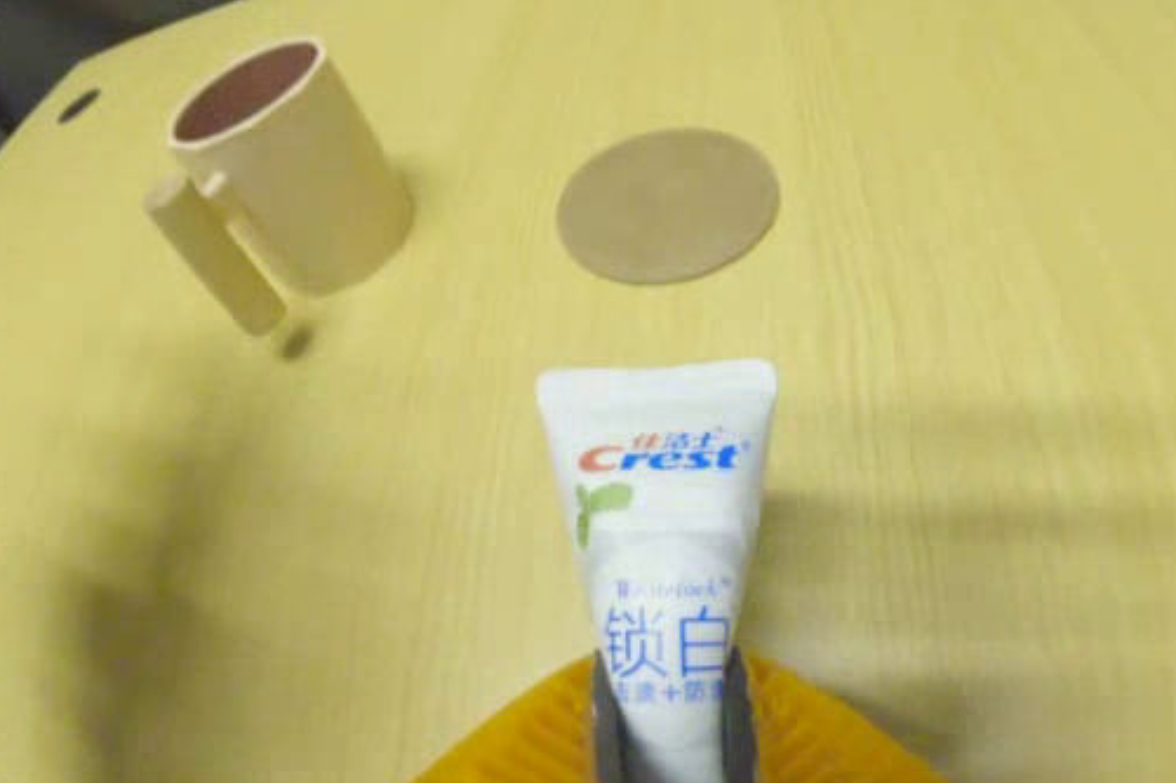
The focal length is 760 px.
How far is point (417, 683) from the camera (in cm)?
19.3
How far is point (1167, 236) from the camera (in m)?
0.259
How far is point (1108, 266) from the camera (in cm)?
25.4
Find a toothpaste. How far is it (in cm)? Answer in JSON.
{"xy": [657, 433], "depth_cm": 14.8}
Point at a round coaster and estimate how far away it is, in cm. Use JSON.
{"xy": [669, 203], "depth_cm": 30.8}
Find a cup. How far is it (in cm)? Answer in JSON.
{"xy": [281, 175], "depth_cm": 26.0}
